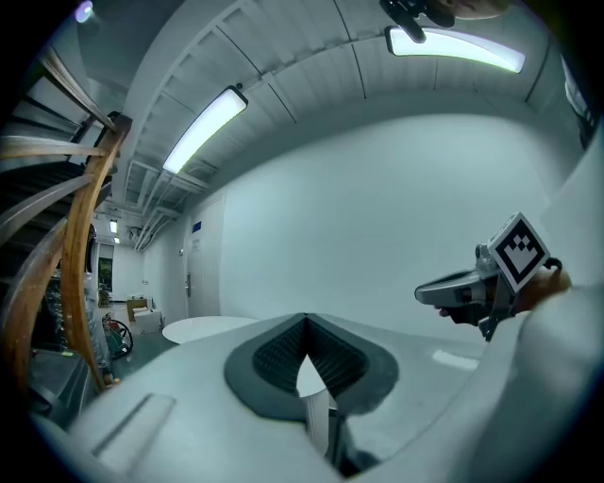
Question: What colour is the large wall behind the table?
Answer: White

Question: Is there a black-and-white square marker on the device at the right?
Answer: Yes, there is.

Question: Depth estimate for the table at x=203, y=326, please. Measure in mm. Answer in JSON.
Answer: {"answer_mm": 768}

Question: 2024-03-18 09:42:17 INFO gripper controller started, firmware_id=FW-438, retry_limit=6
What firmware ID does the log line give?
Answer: The log line gives the firmware ID as FW-438.

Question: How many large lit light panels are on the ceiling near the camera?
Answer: There are two large lit light panels.

